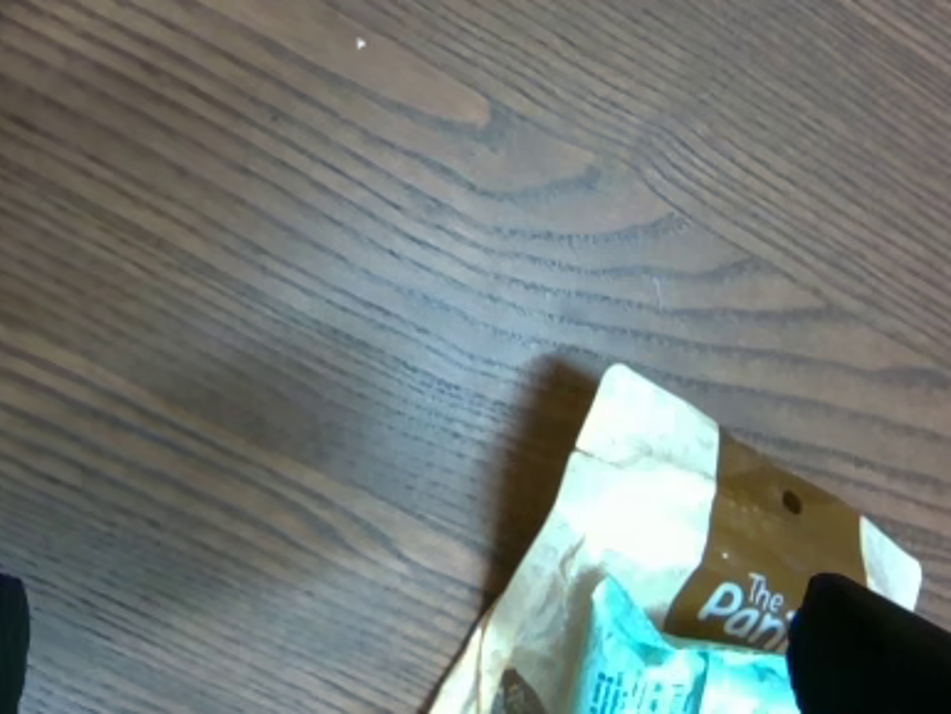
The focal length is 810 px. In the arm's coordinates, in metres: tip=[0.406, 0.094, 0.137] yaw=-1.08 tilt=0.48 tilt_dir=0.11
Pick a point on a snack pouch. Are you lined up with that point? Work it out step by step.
Snack pouch: at (680, 517)
Where the gripper would land: (303, 435)
Gap right in the image ≈ 0.100 m
Gap up in the image ≈ -0.019 m
Image right, in the arm's axes = (cos(yaw), sin(yaw)) = (cos(-1.08), sin(-1.08)) = (0.471, -0.882)
Image up, in the arm's axes = (-sin(yaw), cos(yaw)) = (0.882, 0.471)
Move = gap right × image right + gap up × image up = 0.100 × (0.471, -0.882) + (-0.019) × (0.882, 0.471) = (0.030, -0.097) m
Target = tip + move = (0.406, 0.094) + (0.030, -0.097) = (0.436, -0.003) m
Length of the move = √(0.030² + (-0.097)²) = 0.102 m
Lined up (within 0.02 m)? 0.102 ≥ 0.02, so no
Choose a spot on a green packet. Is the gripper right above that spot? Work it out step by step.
Green packet: at (685, 705)
Where the gripper would land: (303, 435)
Gap right in the image ≈ 0.090 m
Gap up in the image ≈ -0.061 m
Image right, in the arm's axes = (cos(yaw), sin(yaw)) = (cos(-1.08), sin(-1.08)) = (0.471, -0.882)
Image up, in the arm's axes = (-sin(yaw), cos(yaw)) = (0.882, 0.471)
Move = gap right × image right + gap up × image up = 0.090 × (0.471, -0.882) + (-0.061) × (0.882, 0.471) = (-0.011, -0.108) m
Target = tip + move = (0.406, 0.094) + (-0.011, -0.108) = (0.395, -0.014) m
Length of the move = √((-0.011)² + (-0.108)²) = 0.109 m
Lined up (within 0.02 m)? 0.109 ≥ 0.02, so no
